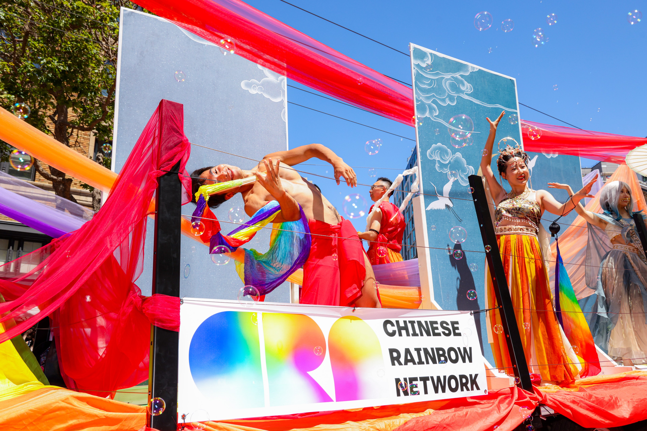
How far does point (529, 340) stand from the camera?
318 centimetres

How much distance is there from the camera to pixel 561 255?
4.70 meters

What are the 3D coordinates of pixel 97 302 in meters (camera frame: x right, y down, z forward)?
(-1.14, 0.44, 2.34)

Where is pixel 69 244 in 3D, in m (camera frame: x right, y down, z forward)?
(-1.23, 0.14, 2.25)

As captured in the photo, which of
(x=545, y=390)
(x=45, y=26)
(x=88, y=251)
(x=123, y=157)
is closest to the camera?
(x=88, y=251)

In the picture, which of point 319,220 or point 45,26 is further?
point 45,26

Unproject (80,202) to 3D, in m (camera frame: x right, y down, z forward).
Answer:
(-5.93, -0.31, 11.36)

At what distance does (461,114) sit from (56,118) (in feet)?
35.1

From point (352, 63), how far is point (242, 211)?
1.67 metres

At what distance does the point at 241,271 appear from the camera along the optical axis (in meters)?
3.34

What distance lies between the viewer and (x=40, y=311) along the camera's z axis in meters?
1.95

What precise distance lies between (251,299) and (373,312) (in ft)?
4.91

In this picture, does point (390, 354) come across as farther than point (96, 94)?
No

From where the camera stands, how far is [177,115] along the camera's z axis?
2035mm

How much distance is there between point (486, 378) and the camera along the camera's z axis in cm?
246

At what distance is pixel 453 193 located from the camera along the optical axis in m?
4.23

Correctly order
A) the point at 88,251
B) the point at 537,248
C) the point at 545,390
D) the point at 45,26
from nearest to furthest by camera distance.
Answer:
1. the point at 88,251
2. the point at 545,390
3. the point at 537,248
4. the point at 45,26

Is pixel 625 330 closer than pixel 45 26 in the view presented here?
Yes

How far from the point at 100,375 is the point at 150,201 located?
38.0 inches

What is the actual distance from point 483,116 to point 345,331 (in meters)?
3.40

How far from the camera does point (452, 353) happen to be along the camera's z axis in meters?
2.37

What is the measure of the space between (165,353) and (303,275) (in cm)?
148

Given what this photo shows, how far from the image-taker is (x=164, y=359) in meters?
1.67
